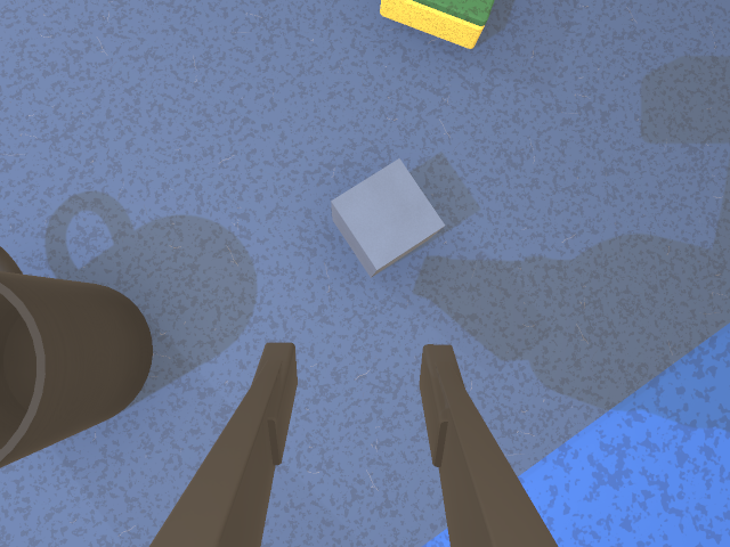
1. Tell me the distance from the camera to the mug located at x=73, y=358.
16.4 cm
2. Can you tell how far the surface at x=653, y=234 is from the camera?
25.8 cm
3. Which is further off, the block located at x=384, y=218 or the surface at x=600, y=140?
the surface at x=600, y=140
